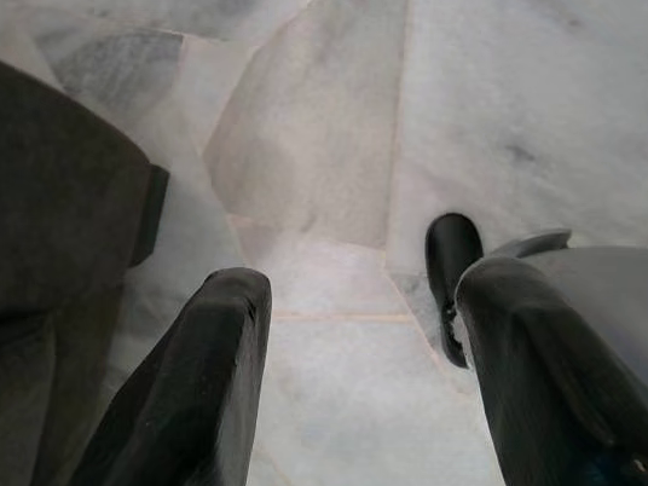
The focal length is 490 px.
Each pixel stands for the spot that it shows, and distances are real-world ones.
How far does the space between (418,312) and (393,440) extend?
0.183 meters

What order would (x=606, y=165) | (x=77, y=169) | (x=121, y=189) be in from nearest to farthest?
(x=77, y=169) → (x=121, y=189) → (x=606, y=165)

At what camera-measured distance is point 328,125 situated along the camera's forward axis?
2.059 ft

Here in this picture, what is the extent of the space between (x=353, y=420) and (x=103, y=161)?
1.467ft

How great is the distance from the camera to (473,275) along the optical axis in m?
0.097

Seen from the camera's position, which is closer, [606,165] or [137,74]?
[606,165]

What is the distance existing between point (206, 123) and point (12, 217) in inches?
12.33

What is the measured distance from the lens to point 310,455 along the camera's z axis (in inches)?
26.97

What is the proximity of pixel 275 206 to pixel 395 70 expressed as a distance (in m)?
0.228

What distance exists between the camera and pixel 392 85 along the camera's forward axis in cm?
61.0

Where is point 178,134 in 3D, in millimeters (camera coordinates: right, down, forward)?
(-196, -145, 664)

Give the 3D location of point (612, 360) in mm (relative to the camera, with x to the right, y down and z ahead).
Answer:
(38, 16, 63)

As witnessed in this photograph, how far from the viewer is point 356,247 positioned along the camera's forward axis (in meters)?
0.632

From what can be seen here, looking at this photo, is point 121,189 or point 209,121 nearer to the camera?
point 121,189

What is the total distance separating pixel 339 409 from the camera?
2.173 feet

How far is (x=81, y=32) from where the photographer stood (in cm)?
67.8

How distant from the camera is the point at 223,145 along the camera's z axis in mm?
655

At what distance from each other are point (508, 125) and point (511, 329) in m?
0.579

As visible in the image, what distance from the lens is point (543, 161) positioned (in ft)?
1.943

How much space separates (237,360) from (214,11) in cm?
66.7

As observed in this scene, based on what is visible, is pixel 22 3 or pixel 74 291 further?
pixel 22 3

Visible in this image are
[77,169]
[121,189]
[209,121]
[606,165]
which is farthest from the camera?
[209,121]

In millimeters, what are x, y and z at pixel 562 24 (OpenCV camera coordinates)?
(278, -254, 570)
